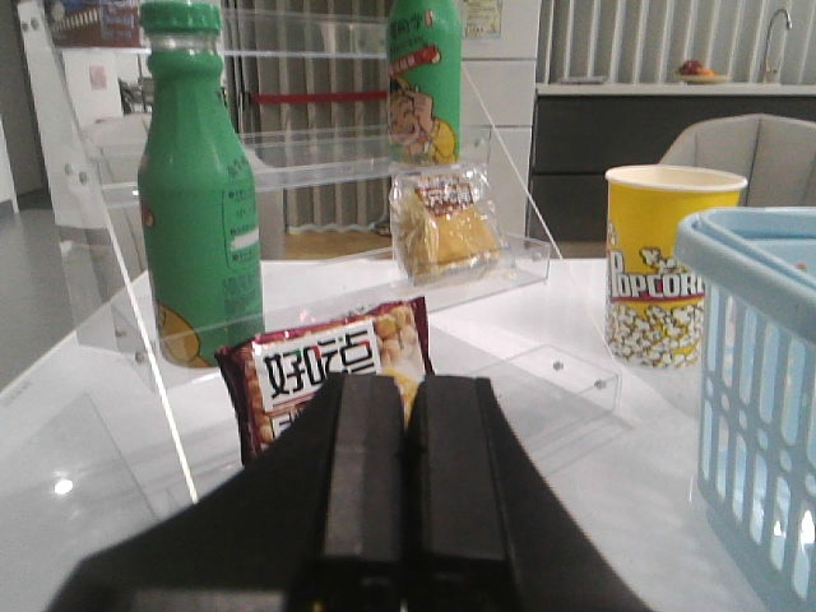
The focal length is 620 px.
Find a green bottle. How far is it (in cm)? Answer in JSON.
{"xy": [196, 184], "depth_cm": 34.8}
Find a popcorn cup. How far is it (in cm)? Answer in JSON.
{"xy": [653, 292], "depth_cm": 57.4}
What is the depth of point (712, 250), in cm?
32.5
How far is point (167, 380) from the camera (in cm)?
36.7
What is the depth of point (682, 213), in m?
0.538
